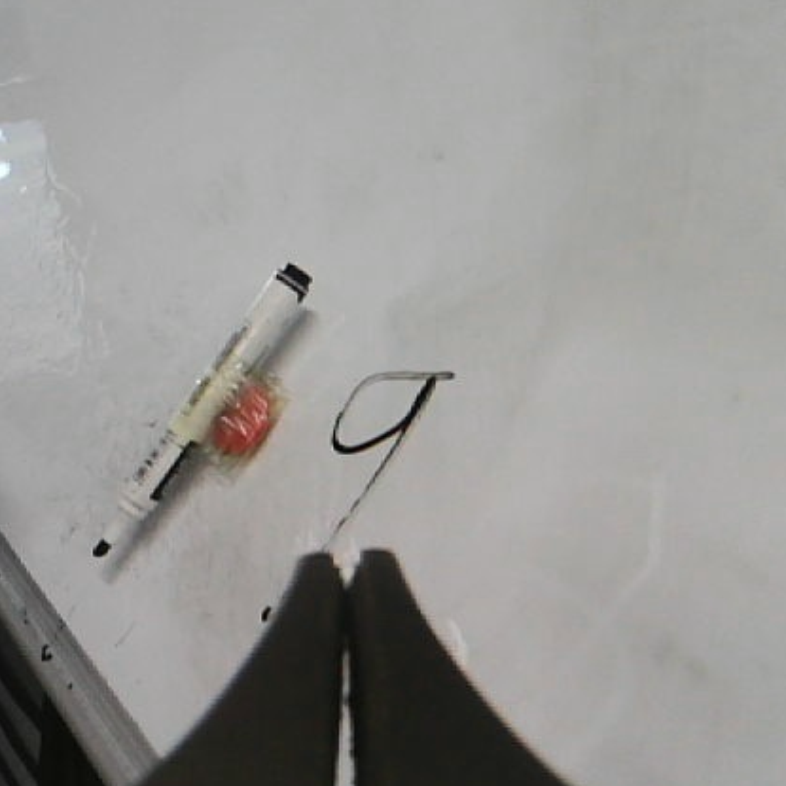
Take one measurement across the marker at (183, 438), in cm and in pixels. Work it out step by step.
Actual span ≈ 13.7 cm
Edge pixels: (101, 555), (303, 271)
Span in pixels = √((303 − 101)² + (555 − 271)²) = 349 px
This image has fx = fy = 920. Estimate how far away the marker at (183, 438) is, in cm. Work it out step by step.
Distance from the camera = focal length × actual span ÷ span in pixels = 920 × 13.7 ÷ 349 = 36.1 cm
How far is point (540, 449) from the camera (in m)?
0.297
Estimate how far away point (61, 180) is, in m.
0.561
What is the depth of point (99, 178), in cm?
53.7
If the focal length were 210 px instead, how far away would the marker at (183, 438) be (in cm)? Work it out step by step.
Distance from the camera = focal length × actual span ÷ span in pixels = 210 × 13.7 ÷ 349 = 8.2 cm
